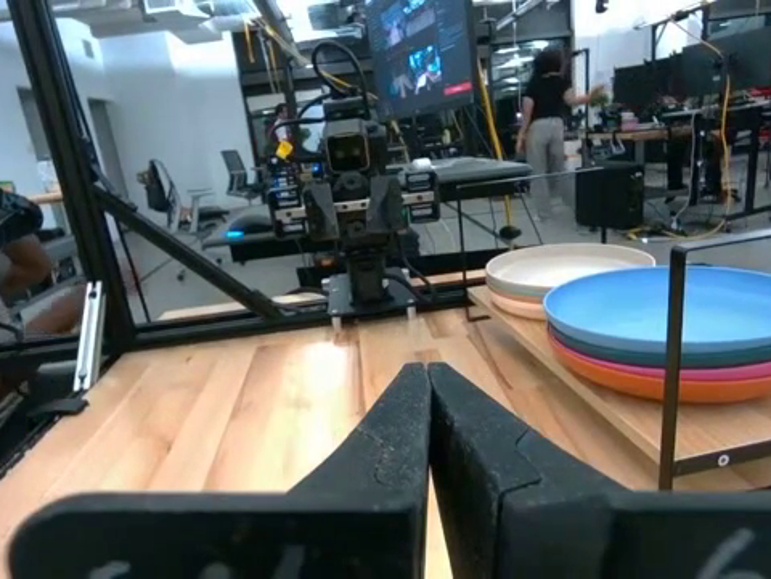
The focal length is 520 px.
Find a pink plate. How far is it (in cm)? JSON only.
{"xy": [744, 372], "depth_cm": 31.5}
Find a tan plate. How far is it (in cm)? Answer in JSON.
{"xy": [508, 279], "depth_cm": 61.1}
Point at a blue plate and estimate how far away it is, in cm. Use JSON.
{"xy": [750, 307], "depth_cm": 36.3}
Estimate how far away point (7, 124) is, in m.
4.069
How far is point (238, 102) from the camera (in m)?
4.020
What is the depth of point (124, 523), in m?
0.035
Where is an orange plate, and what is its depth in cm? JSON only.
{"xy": [704, 393], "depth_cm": 33.2}
